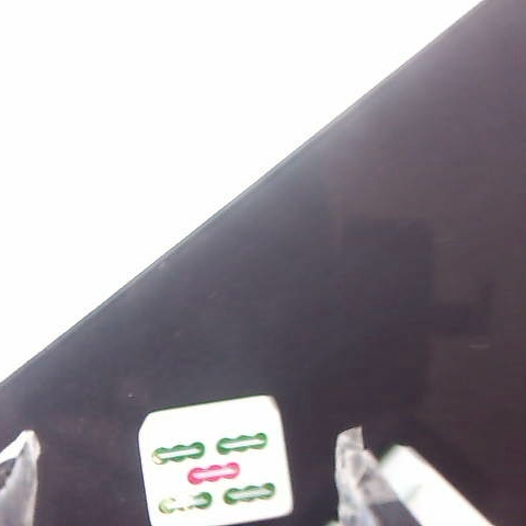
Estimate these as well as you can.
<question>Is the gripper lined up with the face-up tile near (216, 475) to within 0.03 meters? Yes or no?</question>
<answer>No.</answer>
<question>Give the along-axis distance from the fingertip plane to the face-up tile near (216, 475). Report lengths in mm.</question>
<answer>Looks like 42 millimeters.</answer>
